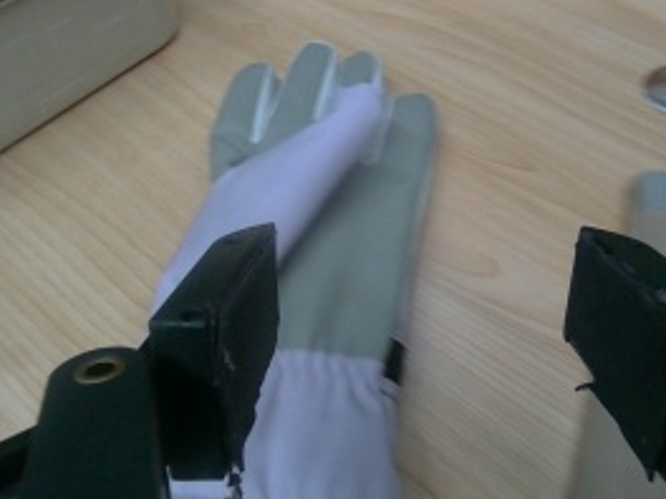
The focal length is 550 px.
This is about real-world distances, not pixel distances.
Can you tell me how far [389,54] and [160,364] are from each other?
0.30 metres

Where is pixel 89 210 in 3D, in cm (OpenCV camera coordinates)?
(-12.3, -2.0, 28.7)

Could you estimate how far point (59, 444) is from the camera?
5.8 cm

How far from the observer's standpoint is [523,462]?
0.668 ft

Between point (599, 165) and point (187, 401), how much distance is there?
0.861 feet

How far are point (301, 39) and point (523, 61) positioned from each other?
0.453ft

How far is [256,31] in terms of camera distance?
353 mm

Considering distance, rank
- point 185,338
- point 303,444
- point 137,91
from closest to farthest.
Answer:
point 185,338 → point 303,444 → point 137,91

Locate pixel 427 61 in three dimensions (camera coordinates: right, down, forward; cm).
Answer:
(5.8, -11.4, 32.6)

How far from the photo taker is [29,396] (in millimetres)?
237

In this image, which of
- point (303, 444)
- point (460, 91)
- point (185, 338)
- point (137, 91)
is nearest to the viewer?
point (185, 338)

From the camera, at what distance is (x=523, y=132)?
0.29m

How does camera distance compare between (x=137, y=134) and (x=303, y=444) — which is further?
(x=137, y=134)

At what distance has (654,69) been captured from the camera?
30.8 centimetres

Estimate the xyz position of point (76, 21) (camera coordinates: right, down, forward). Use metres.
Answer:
(-0.135, -0.121, 0.296)

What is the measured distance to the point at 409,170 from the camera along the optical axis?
0.26 meters

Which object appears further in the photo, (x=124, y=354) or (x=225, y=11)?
(x=225, y=11)

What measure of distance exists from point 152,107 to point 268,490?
0.23 metres

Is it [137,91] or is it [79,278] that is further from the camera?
[137,91]

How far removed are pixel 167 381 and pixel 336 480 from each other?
13.2 centimetres

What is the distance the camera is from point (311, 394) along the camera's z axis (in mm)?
202

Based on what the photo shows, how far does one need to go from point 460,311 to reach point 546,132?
0.12m

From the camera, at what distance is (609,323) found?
0.08 m
